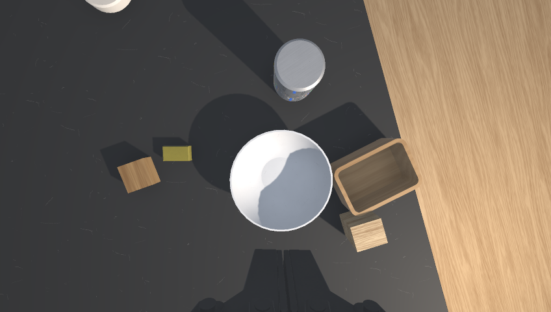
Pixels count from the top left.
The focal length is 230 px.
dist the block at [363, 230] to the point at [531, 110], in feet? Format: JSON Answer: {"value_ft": 5.3}
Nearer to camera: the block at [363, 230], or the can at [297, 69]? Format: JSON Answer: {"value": "can"}
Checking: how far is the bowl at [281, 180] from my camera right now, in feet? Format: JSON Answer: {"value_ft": 1.5}
